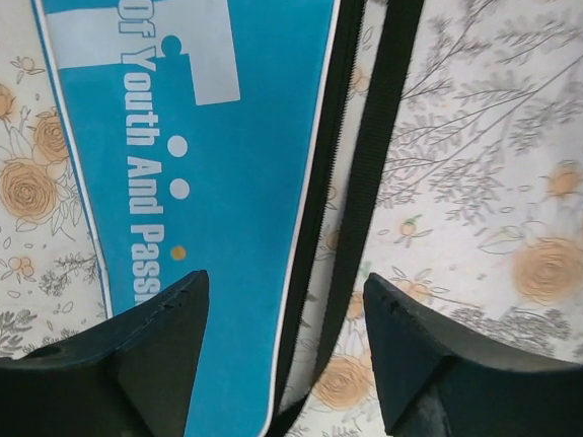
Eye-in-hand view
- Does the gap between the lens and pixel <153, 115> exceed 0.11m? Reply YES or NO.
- YES
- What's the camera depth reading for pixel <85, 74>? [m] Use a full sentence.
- Judging by eye, pixel <85, 74> is 0.22m from the camera.
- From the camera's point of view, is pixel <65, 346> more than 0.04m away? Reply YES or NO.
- YES
